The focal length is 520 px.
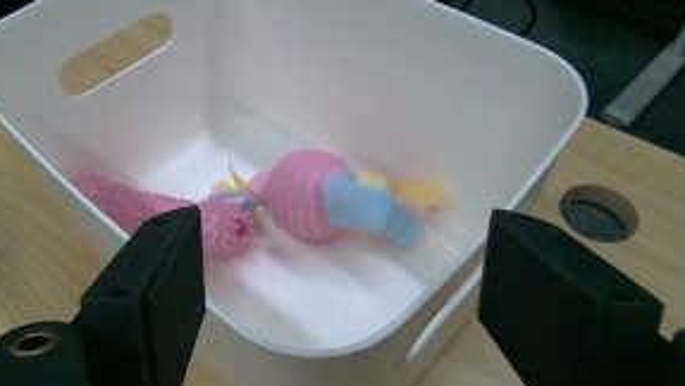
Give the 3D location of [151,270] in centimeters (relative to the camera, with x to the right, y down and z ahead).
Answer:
(-2.8, 1.2, 7.5)

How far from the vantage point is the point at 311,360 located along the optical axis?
0.477 ft

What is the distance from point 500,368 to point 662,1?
181.8cm

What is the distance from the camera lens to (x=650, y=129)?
53.15 inches

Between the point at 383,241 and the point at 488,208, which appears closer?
the point at 488,208

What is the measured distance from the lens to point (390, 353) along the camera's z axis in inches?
6.58

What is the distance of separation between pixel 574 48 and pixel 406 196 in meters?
1.439

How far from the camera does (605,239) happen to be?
360 millimetres

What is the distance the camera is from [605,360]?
7.3 cm

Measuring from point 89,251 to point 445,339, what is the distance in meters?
0.242

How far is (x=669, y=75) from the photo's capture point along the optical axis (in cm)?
143.6

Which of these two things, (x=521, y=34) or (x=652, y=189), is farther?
(x=521, y=34)

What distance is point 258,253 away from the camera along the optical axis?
0.340 meters

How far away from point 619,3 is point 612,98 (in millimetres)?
473

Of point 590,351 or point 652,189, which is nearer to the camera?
point 590,351

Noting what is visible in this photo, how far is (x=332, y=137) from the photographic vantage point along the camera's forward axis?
1.220 ft

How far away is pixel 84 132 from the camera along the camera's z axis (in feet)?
1.066

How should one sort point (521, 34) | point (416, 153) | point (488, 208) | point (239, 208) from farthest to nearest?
point (521, 34) → point (239, 208) → point (416, 153) → point (488, 208)

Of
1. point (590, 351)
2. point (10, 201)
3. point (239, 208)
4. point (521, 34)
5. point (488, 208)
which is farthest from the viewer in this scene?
point (521, 34)

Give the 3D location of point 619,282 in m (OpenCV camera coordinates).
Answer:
(0.039, 0.013, 0.077)

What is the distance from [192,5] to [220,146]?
10.5 centimetres

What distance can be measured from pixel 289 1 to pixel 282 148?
111 mm

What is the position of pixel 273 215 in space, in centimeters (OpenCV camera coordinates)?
(-4.7, 1.5, 34.6)
